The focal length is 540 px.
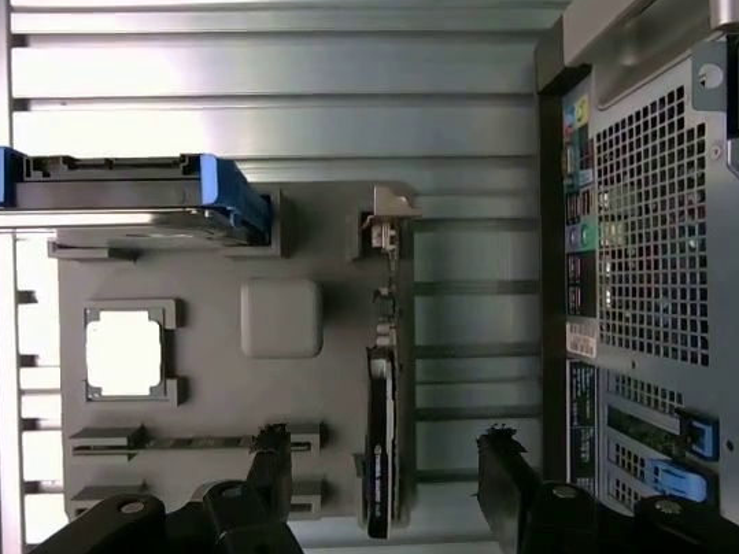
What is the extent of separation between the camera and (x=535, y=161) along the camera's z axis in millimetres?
343

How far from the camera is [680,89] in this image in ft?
0.722

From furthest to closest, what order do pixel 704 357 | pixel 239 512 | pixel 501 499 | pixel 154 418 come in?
pixel 154 418 > pixel 704 357 > pixel 501 499 > pixel 239 512

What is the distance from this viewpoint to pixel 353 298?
13.14 inches

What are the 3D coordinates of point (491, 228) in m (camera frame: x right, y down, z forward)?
(0.077, -0.030, 0.343)

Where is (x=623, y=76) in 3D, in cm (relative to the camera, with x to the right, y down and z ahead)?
(12.4, -9.8, 26.7)

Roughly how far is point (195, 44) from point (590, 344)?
296 mm

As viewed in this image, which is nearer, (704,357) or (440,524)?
(704,357)

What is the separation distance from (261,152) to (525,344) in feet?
0.674

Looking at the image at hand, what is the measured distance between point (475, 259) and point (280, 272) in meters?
0.122

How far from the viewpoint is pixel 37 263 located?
1.082 feet

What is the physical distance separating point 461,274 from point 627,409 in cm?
12.0

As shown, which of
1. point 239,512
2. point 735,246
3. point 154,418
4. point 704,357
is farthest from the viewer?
point 154,418

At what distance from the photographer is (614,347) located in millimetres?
273

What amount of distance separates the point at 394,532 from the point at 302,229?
20.1 cm

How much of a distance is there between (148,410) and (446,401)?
0.184 m

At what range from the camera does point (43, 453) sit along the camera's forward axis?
0.330 meters

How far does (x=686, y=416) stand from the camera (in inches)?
8.41

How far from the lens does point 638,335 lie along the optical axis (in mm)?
252

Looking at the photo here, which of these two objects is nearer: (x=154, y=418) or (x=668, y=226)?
(x=668, y=226)

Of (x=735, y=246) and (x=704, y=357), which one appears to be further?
(x=704, y=357)

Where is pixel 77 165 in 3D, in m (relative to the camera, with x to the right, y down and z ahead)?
(-0.099, -0.038, 0.180)

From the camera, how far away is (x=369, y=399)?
260mm
